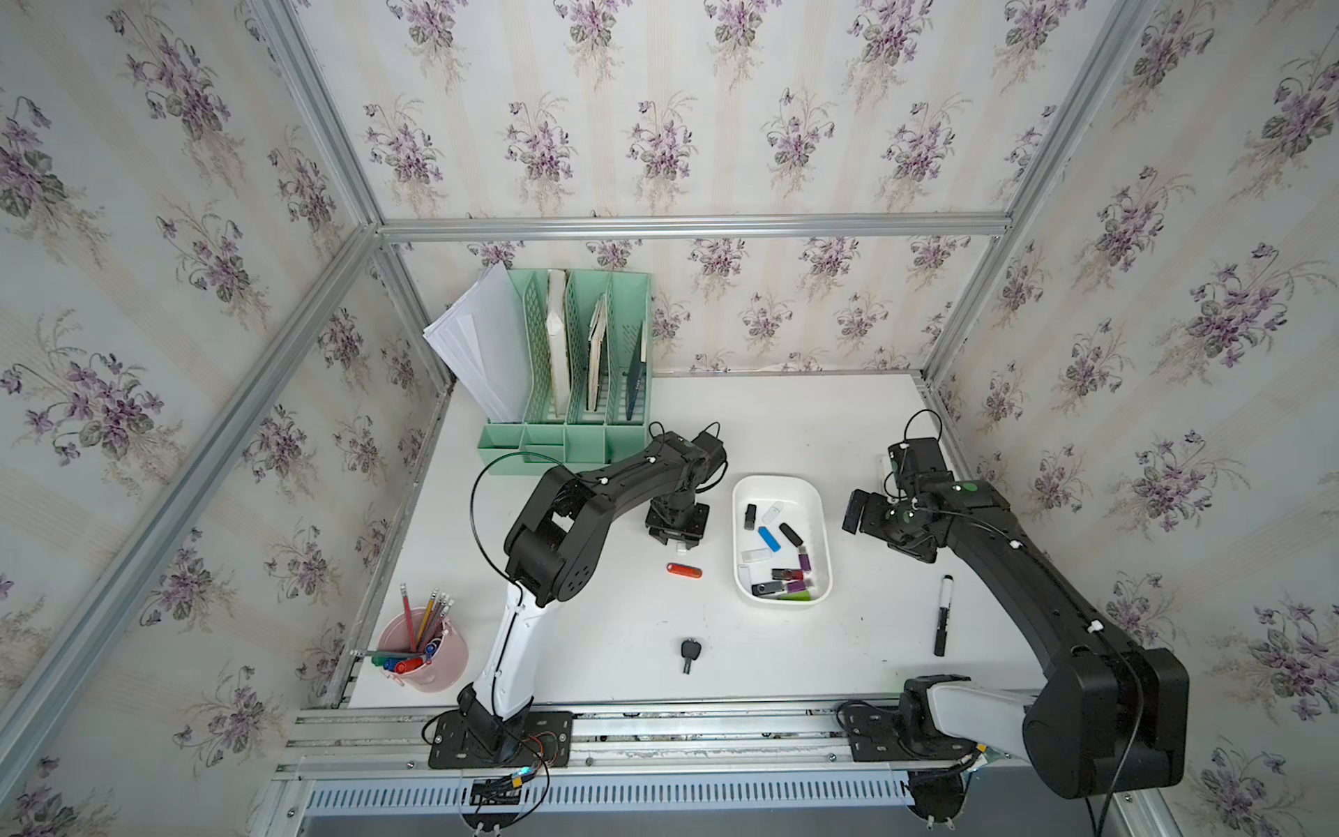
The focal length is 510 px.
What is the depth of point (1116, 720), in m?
0.399
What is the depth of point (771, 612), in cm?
87.2
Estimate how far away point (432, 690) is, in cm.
79.2
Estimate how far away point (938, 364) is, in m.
1.239
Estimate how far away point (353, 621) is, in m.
0.902
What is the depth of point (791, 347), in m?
1.232
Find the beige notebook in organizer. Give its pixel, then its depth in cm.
(596, 364), 104.3 cm
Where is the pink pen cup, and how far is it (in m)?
(396, 641), 0.767 m
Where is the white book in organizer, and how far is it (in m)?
(556, 323), 0.940 m
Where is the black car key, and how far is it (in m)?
(690, 649), 0.803 m
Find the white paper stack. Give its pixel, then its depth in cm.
(482, 336), 96.5 cm
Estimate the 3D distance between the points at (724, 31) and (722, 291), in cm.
46.2
